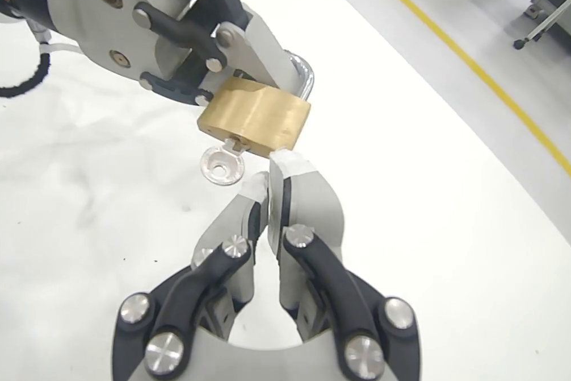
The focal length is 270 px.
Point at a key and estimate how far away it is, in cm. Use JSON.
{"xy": [222, 166], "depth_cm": 13.1}
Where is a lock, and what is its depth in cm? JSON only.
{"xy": [255, 115], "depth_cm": 13.0}
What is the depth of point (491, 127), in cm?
143.3
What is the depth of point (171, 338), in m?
0.062
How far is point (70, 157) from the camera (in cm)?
27.2
